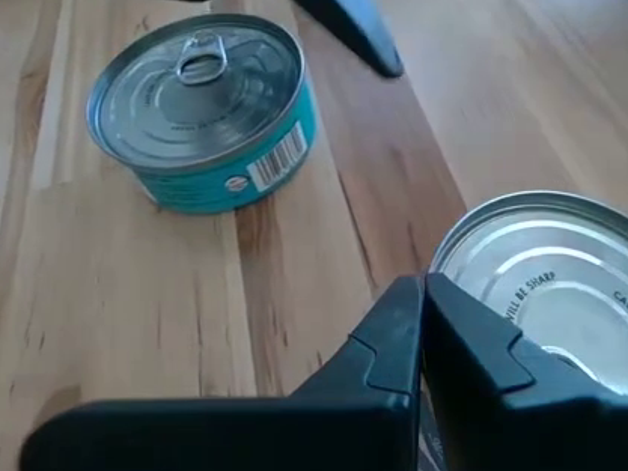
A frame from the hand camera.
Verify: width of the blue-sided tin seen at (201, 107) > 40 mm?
yep
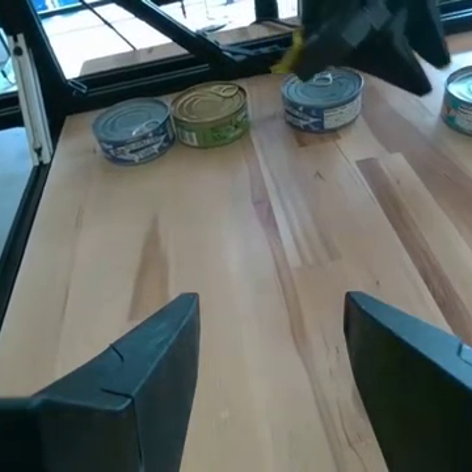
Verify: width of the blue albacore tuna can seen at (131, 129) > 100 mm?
nope
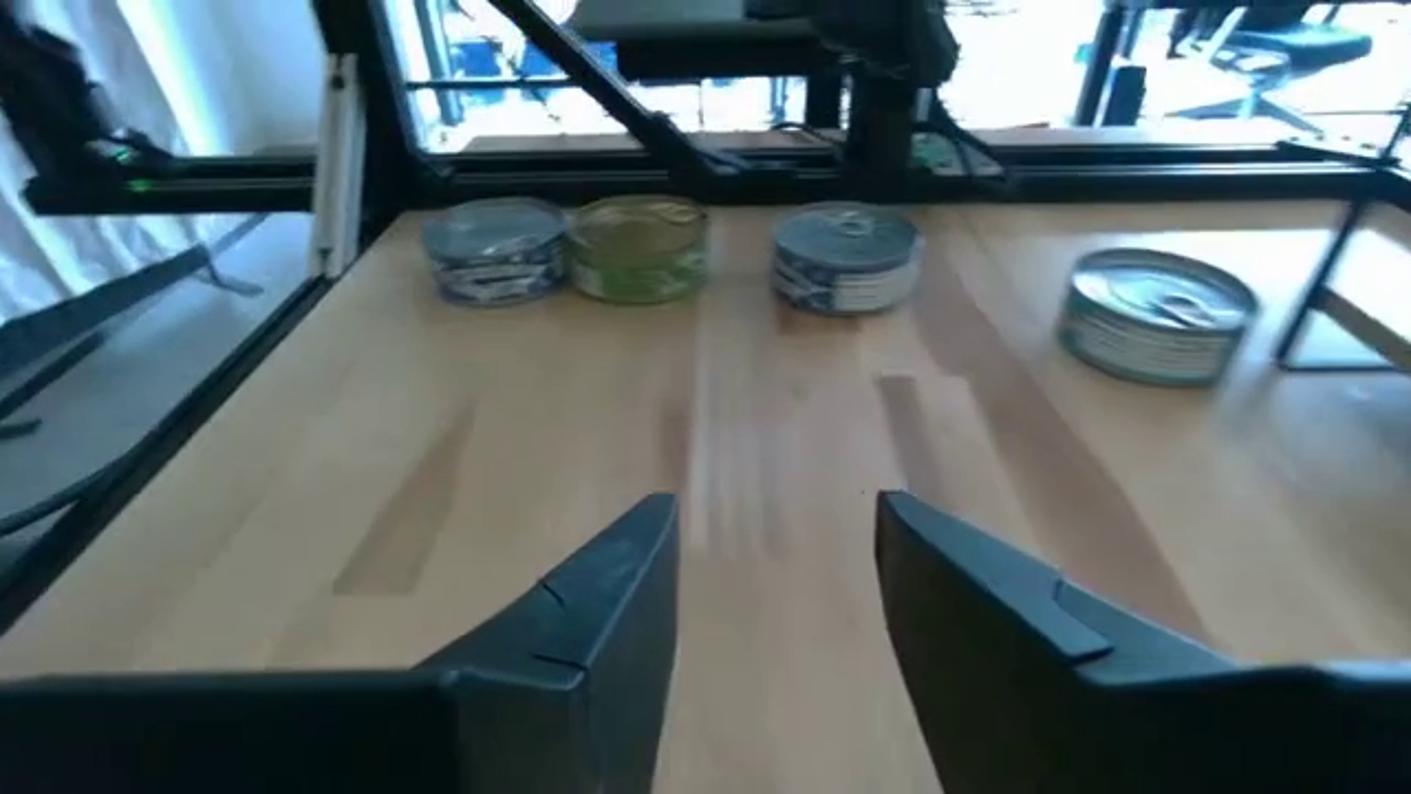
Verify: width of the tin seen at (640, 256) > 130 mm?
nope
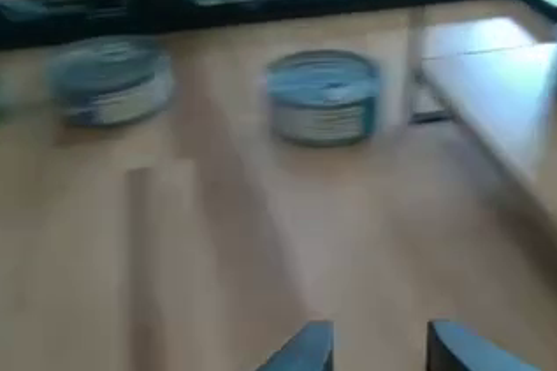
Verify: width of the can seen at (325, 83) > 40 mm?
yep
